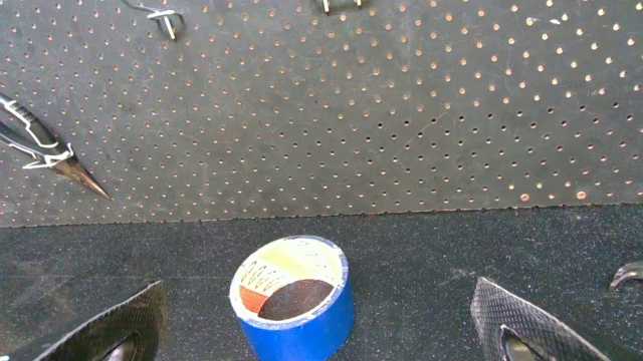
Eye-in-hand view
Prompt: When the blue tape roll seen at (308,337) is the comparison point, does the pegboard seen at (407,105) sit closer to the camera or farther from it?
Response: Farther.

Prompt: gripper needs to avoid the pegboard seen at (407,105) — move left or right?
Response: Left.

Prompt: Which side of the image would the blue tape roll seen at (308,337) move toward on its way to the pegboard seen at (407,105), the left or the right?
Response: Right.

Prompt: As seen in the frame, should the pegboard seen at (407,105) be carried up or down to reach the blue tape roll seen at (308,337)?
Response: Down.

